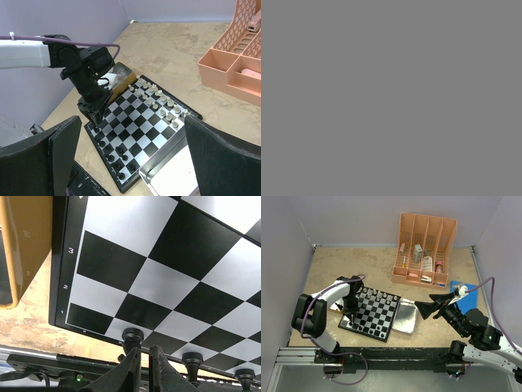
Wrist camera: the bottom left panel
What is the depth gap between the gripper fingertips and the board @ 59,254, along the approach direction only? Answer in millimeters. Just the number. 16
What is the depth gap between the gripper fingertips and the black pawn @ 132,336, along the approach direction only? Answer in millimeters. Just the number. 18
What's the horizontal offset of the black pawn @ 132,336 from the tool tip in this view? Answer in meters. left by 0.013
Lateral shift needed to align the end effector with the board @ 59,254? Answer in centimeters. left by 4.5
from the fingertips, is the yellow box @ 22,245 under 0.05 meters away No.
